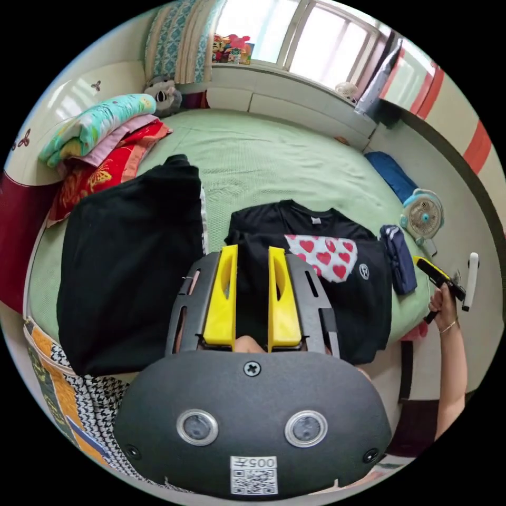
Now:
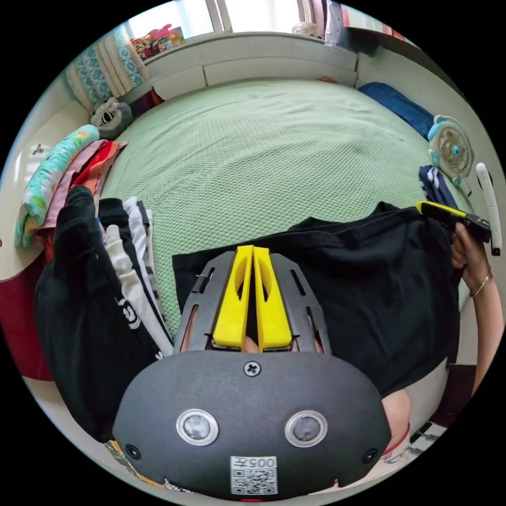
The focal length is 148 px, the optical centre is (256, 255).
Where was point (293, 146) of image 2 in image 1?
[300, 193]
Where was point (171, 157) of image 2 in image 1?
[218, 166]
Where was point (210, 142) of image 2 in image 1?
[249, 169]
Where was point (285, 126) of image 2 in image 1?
[298, 177]
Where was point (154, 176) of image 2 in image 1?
[203, 174]
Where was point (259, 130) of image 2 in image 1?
[281, 174]
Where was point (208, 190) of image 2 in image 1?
[247, 201]
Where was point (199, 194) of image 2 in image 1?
[240, 201]
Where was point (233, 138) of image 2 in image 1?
[265, 173]
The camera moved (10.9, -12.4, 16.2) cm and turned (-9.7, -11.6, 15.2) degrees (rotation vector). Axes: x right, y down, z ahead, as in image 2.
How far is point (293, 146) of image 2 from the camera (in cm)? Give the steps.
Same point in image 1: (300, 193)
Lens distortion: too large to triangulate
Depth by eye ≈ 32.3 cm
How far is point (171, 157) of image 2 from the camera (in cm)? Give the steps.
Same point in image 1: (218, 166)
Lens distortion: too large to triangulate
Depth by eye ≈ 36.6 cm
